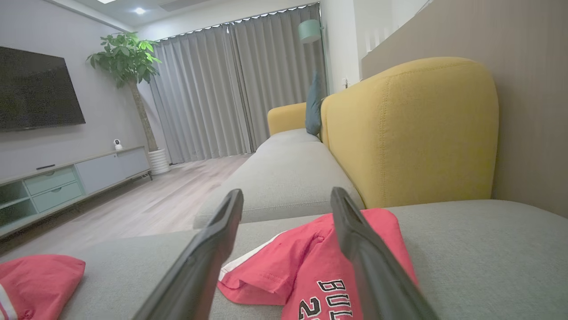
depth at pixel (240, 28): 338.1cm
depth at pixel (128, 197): 235.6cm
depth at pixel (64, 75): 221.4cm
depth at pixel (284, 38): 337.8cm
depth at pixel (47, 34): 212.1cm
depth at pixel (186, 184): 247.0cm
